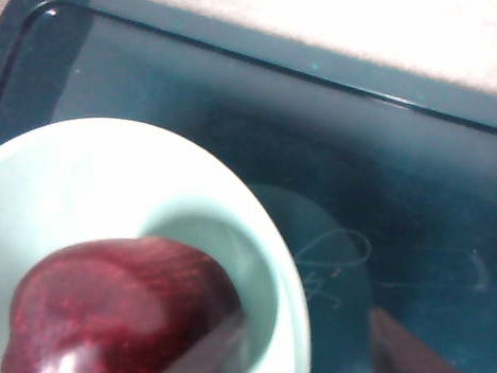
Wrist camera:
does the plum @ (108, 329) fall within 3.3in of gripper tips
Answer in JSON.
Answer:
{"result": true}
